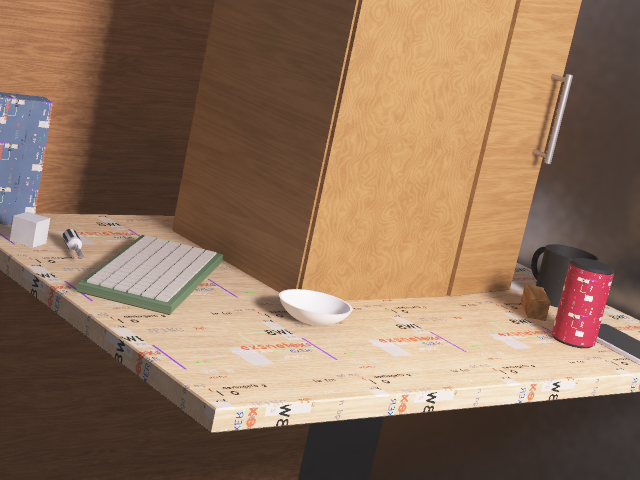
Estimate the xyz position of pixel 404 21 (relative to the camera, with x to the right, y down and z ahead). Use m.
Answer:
(0.118, -0.305, 2.015)

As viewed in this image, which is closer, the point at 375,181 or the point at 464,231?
the point at 375,181

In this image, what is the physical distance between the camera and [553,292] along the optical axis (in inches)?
91.56

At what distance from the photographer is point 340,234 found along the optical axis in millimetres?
2070

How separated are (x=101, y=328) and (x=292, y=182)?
1.317 ft

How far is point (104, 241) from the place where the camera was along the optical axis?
2159 millimetres

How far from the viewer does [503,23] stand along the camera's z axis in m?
2.138

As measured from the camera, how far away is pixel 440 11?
205.1 centimetres

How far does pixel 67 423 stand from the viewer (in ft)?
8.751

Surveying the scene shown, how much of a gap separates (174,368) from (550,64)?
2.845 feet

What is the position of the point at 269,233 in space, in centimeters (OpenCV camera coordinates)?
(-7.4, -0.9, 210.7)

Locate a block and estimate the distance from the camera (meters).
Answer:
(29, 229), 2.049 meters

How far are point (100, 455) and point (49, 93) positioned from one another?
2.380ft

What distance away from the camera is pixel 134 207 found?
8.541 ft

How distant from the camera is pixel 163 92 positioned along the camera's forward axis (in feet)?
8.406

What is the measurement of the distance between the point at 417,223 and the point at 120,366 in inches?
31.15

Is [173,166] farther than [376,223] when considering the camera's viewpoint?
Yes

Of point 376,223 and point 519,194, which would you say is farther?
point 519,194
